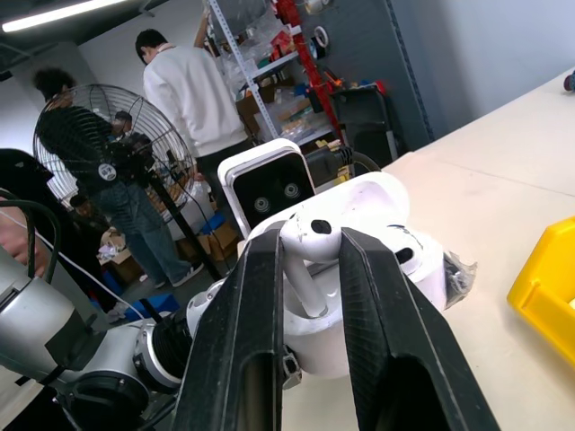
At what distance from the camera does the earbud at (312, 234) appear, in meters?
0.092 m
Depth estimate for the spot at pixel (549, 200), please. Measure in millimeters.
408 mm
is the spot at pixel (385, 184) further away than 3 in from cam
Yes
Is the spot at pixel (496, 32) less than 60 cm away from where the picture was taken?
No
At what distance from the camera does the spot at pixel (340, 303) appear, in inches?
4.1 in
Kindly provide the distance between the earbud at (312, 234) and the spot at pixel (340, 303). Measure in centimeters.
2.7 cm
